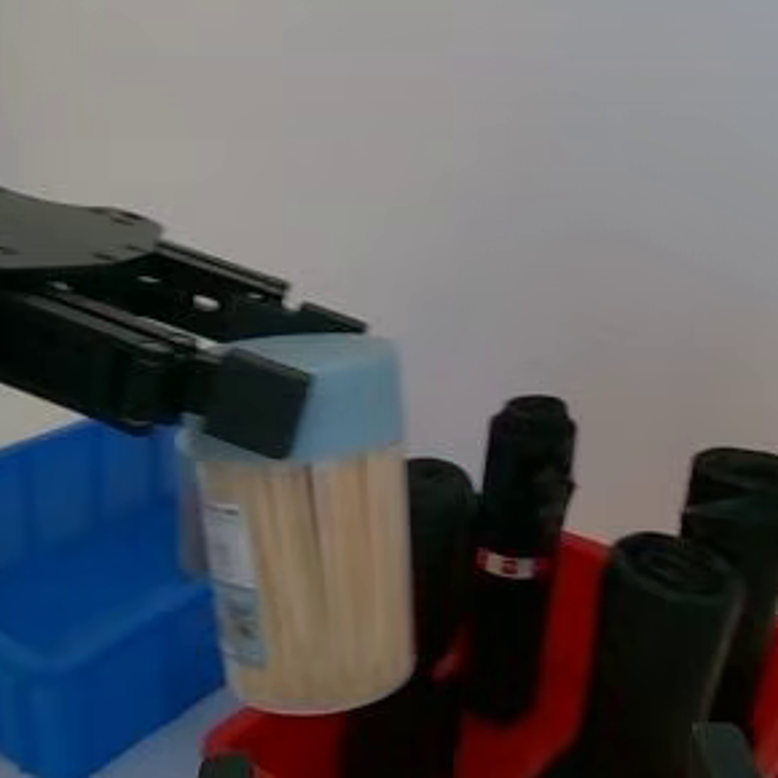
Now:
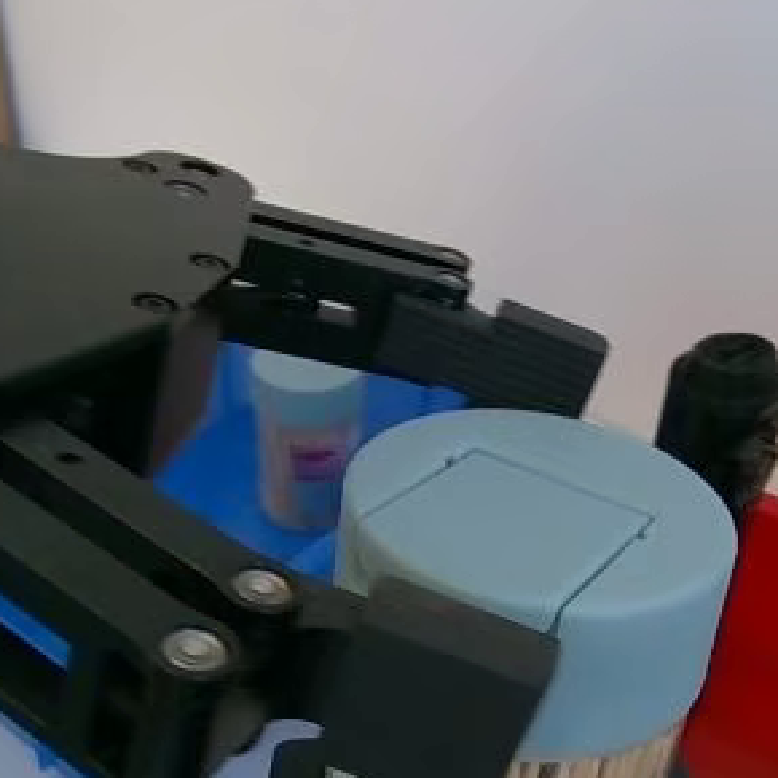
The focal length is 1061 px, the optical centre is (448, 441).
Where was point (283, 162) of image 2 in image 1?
hidden
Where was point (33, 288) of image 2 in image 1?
[54, 249]
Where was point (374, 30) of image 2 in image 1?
[285, 191]
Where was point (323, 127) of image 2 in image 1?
hidden
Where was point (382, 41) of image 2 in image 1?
[291, 199]
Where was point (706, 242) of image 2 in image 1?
[546, 353]
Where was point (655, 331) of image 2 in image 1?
hidden
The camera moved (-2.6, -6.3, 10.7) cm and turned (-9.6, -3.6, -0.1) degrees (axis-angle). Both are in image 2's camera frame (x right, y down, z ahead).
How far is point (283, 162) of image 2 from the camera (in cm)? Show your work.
In image 1: hidden, so can't triangulate
Depth by eye ≈ 66.1 cm
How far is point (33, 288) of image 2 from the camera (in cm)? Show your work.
In image 1: (54, 249)
Lens distortion: small
Without the rotation = (54, 249) rotated by (9.6, 3.6, 0.1) degrees = (113, 63)
Parallax in y = 63 − 288 = -225 px
Pixels from centre = 63 − 441 = -378 px
Depth = (focal length × move down − pixels from centre × move ahead) ÷ parallax = (1061 × (-6.3) − (-378) × 10.7) ÷ (-225) = (-6684.3 − (-4044.6)) ÷ (-225) = -2639.7 ÷ (-225) = 11.7 cm
